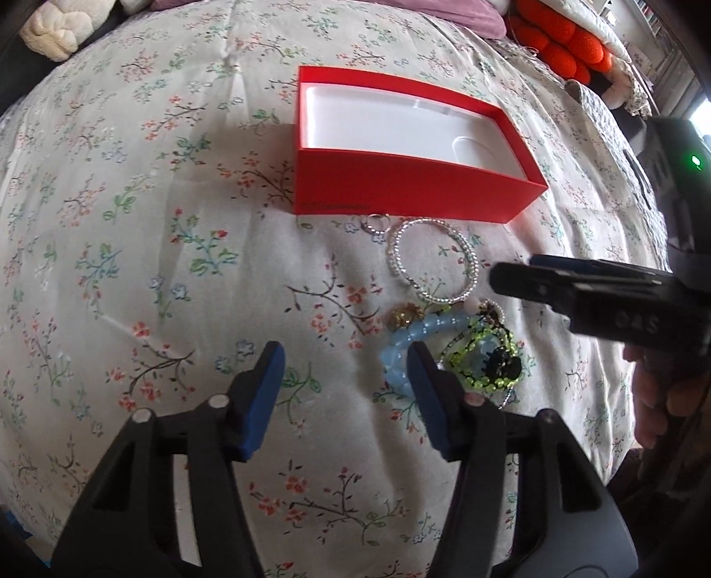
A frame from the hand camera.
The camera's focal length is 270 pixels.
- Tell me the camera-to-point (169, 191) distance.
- 14.9 cm or so.
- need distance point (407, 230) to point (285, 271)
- The distance is about 8.5 cm.
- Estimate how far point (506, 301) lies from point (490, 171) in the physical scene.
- I'd say 9.3 cm.
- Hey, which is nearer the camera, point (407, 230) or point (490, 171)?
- Pretty sure it's point (490, 171).
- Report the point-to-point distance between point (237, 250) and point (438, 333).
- Just about 12.9 cm.
